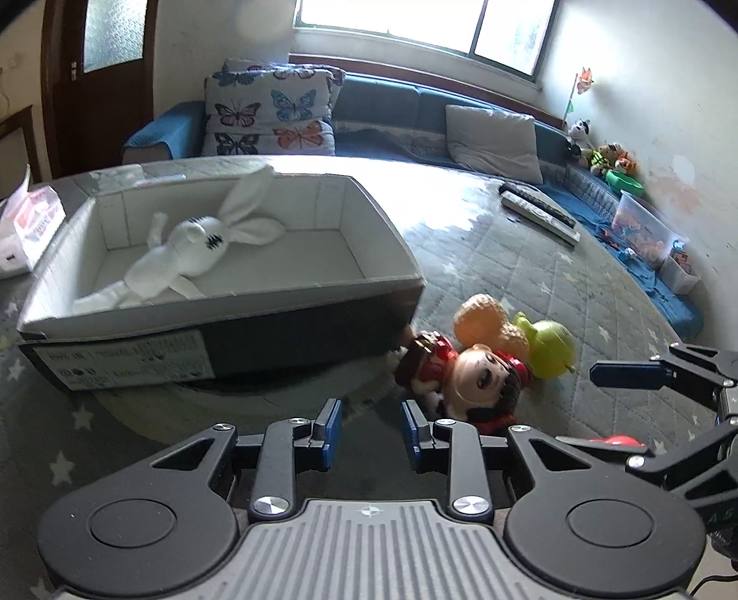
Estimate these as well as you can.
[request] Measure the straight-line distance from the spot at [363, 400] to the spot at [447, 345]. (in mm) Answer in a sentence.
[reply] Measured in 3D, the distance from the spot at [363, 400] to the spot at [447, 345] is 69 millimetres.
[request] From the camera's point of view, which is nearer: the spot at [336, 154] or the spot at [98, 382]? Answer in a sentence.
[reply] Between the spot at [336, 154] and the spot at [98, 382], the one closer to the camera is the spot at [98, 382].
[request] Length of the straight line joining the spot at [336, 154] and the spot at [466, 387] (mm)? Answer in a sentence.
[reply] As the crow flies, the spot at [336, 154] to the spot at [466, 387] is 1498 millimetres.
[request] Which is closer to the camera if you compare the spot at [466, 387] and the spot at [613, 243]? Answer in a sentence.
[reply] When the spot at [466, 387] and the spot at [613, 243] are compared by distance to the camera, the closer is the spot at [466, 387].
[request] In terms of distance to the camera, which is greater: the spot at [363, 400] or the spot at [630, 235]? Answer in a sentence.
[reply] Looking at the spot at [363, 400] and the spot at [630, 235], the one further back is the spot at [630, 235].
